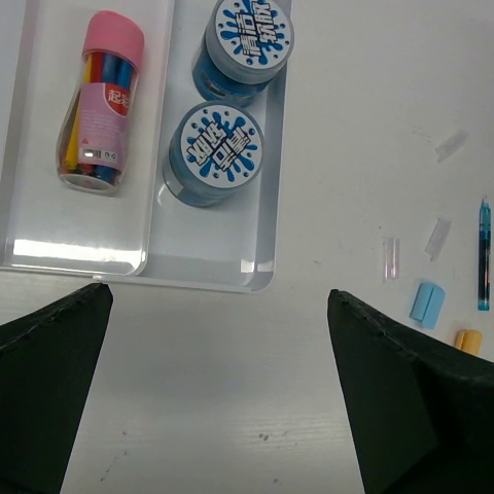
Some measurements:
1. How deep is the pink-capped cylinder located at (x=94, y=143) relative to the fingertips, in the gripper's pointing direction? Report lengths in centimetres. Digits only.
14.9
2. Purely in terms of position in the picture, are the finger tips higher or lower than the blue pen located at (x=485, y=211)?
Lower.
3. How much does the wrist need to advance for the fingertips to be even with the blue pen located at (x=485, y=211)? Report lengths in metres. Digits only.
0.228
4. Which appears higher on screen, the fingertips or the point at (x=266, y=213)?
The point at (x=266, y=213).
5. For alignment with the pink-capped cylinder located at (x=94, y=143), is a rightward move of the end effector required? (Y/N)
N.
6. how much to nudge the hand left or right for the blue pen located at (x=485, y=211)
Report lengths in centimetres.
27.7 right
